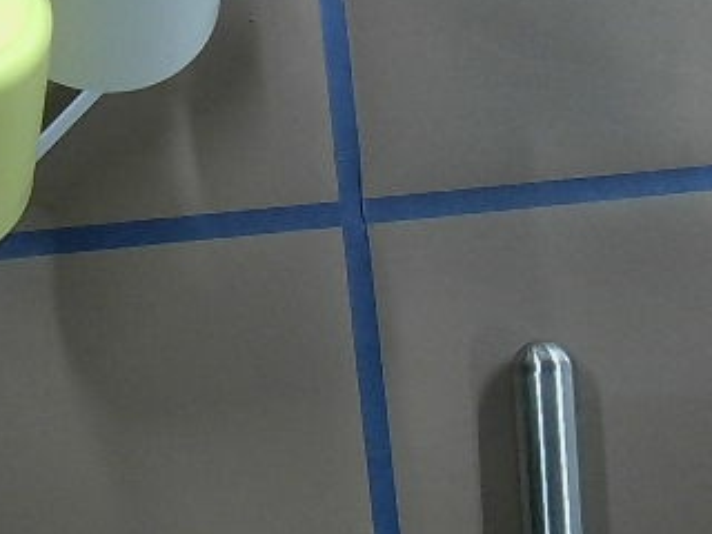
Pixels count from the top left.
I'd like the distance from the camera to the point at 294,214. Give it in millimeters. Tell me briefly.
397mm or so.
Work out how far the point at 499,377 is from the point at 150,532. Give it in millimeters. Tell me briefly.
Somewhere around 145mm.
How far apart, point to point, are the point at 697,250 and the point at 294,214 in millimeters? Tell me briefly.
Looks like 157mm.
Tell me how far into the scene the point at 499,377 sits, measured from the camera. Give it in millimeters. Tell me briefly.
396mm or so.
